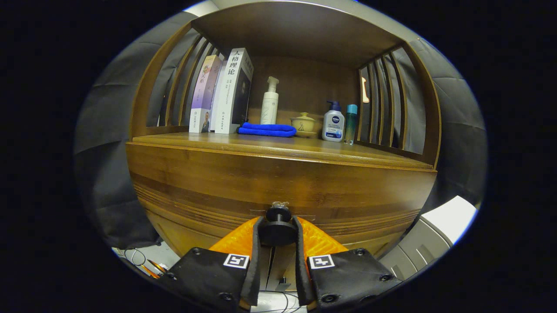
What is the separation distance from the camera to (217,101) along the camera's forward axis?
29.0 cm

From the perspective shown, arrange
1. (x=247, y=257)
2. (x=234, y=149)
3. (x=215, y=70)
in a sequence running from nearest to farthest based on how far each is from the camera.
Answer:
(x=247, y=257)
(x=234, y=149)
(x=215, y=70)

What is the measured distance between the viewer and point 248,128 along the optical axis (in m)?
0.31

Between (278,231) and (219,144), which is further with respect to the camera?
(219,144)

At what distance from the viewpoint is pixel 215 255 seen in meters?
0.06

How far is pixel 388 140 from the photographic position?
0.28 metres

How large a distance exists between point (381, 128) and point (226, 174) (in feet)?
1.28

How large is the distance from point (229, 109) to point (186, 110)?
139 millimetres

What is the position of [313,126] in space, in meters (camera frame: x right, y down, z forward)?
(0.088, -0.116, 0.390)

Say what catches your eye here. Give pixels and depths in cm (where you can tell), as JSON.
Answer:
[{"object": "folded blue cloth", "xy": [266, 128], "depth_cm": 32.0}, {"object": "countertop", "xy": [304, 150], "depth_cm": 15.5}, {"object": "white pump bottle", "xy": [269, 102], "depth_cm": 35.3}, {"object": "small lidded pot", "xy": [304, 124], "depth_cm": 37.7}, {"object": "knob", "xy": [278, 225], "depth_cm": 11.5}, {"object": "wooden cabinet", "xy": [165, 217]}]

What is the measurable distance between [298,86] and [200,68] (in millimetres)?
336

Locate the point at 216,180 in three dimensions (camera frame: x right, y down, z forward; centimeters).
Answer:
(-7.2, 2.3, 14.6)

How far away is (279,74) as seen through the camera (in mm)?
417

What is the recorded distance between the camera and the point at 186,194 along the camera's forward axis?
0.15m

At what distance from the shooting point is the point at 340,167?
143 mm

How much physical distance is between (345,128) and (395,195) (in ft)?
0.99

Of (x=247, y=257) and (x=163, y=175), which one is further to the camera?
(x=163, y=175)

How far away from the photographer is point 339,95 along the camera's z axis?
43.5 centimetres
